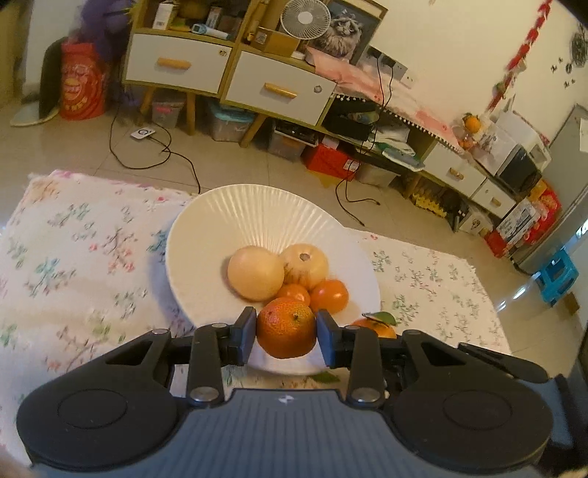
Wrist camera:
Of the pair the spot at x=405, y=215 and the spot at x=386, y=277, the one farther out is the spot at x=405, y=215.
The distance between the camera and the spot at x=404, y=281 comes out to 362 mm.
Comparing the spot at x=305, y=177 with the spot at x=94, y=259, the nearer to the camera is the spot at x=94, y=259.
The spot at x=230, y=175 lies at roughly 896 mm from the camera.
